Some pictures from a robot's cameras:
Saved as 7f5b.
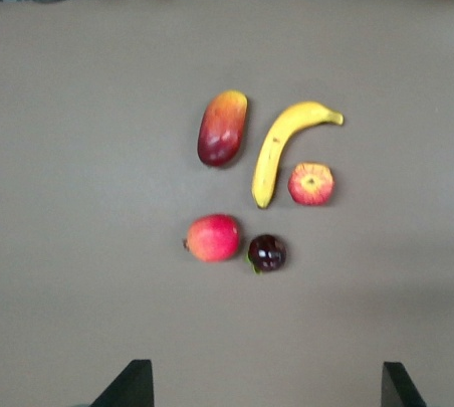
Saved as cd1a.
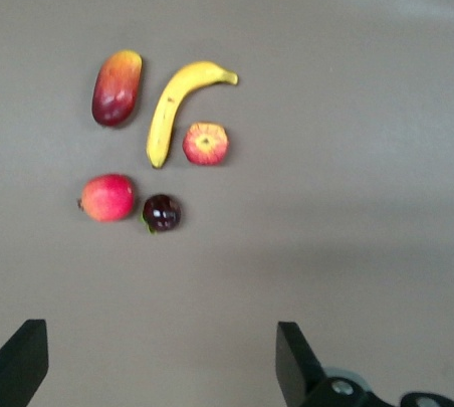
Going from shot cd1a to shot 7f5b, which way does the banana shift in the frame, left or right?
right
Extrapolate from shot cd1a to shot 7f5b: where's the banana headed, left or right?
right
